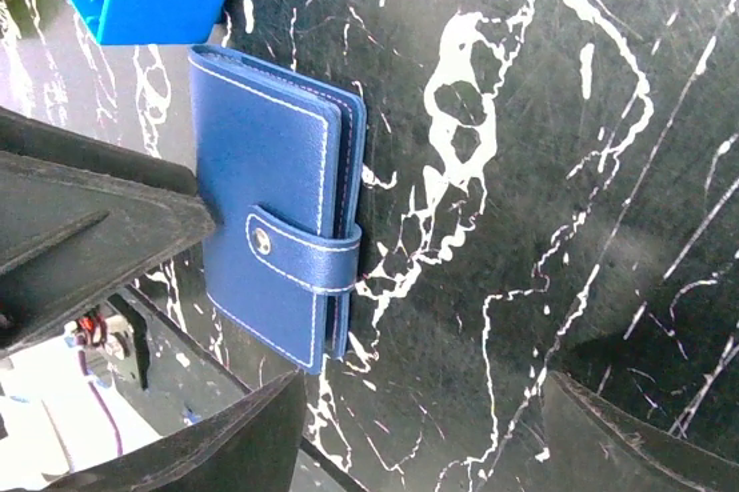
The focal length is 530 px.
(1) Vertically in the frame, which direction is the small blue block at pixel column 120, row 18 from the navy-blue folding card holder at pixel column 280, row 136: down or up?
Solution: Up
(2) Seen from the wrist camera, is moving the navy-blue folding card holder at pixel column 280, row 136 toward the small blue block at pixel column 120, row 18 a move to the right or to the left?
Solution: Left
